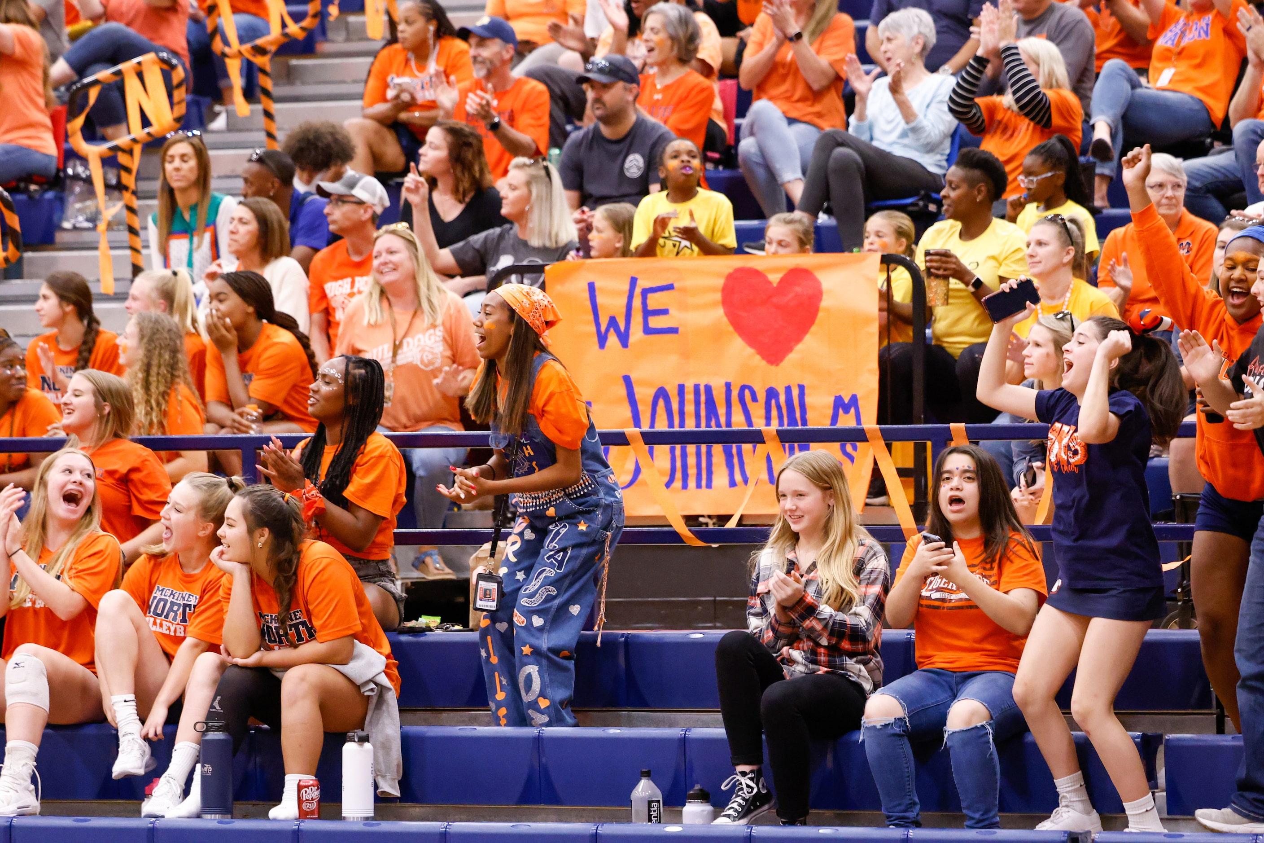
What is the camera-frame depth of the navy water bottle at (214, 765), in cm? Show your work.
Edge pixels: (210, 712), (210, 818)
Actual span parallel to the image plane ≈ 34.3 cm
Span in pixels = 818 - 712 = 106 px
Focal length ≈ 3000 px
Distance = focal length · actual span / span in pixels = 3000 · 34.3 / 106 = 970.8 cm
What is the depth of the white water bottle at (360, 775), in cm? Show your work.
Edge pixels: (357, 730), (357, 820)
Actual span parallel to the image plane ≈ 29.3 cm
Span in pixels = 820 - 730 = 90 px
Distance = focal length · actual span / span in pixels = 3000 · 29.3 / 90 = 976.7 cm
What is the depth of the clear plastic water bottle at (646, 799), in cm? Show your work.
Edge pixels: (646, 769), (646, 823)
Actual span parallel to the image plane ≈ 17.2 cm
Span in pixels = 823 - 769 = 54 px
Distance = focal length · actual span / span in pixels = 3000 · 17.2 / 54 = 955.6 cm
